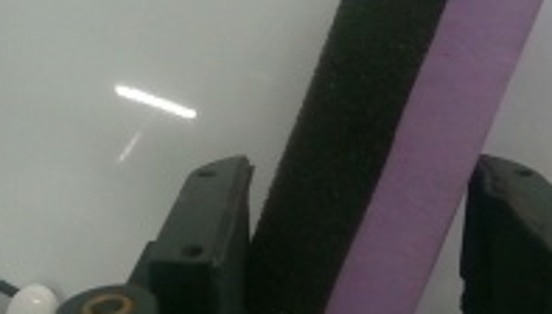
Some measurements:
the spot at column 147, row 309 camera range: 2.7 inches
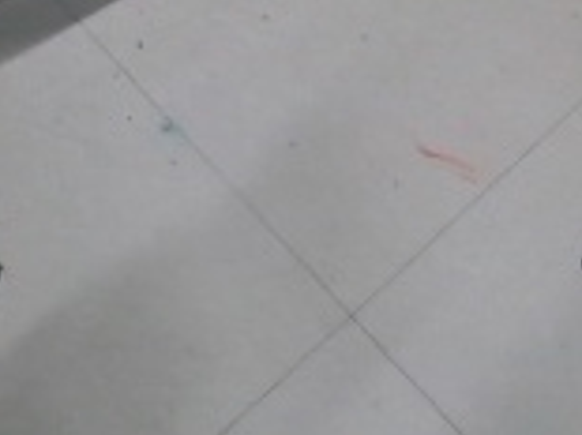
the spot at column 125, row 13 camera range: 6.6 inches
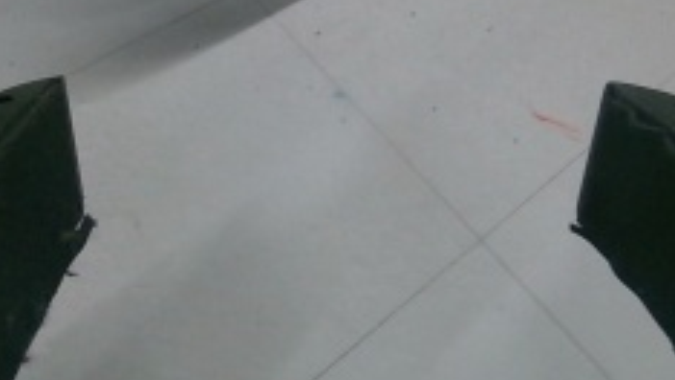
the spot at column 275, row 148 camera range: 6.0 inches
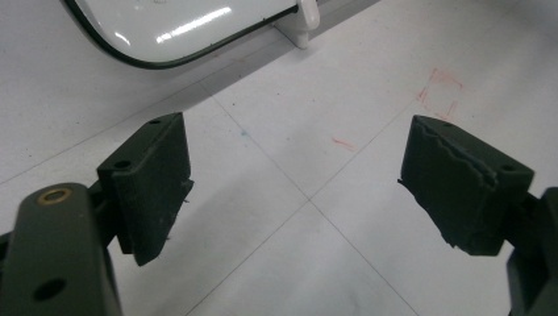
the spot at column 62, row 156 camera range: 5.2 inches
